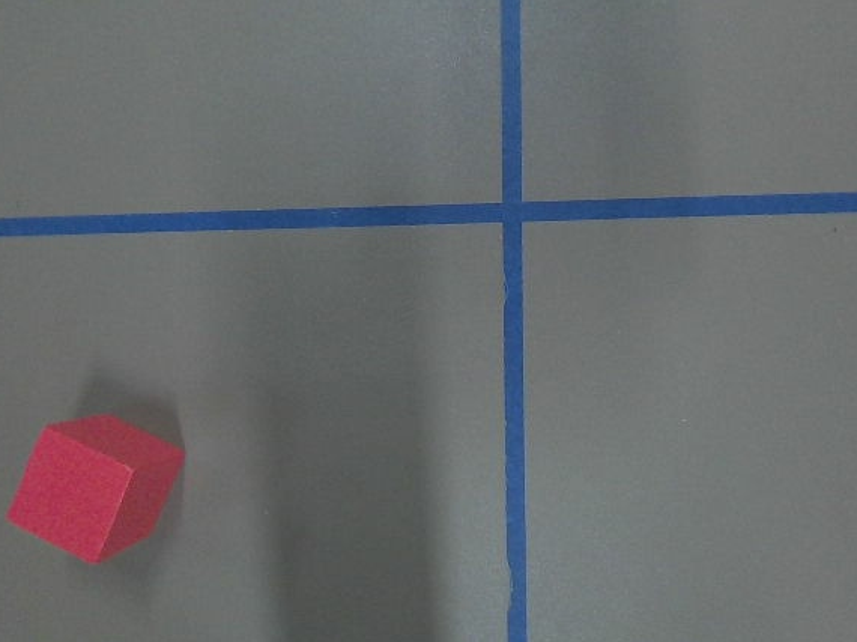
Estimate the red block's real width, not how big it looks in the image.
7.0 cm
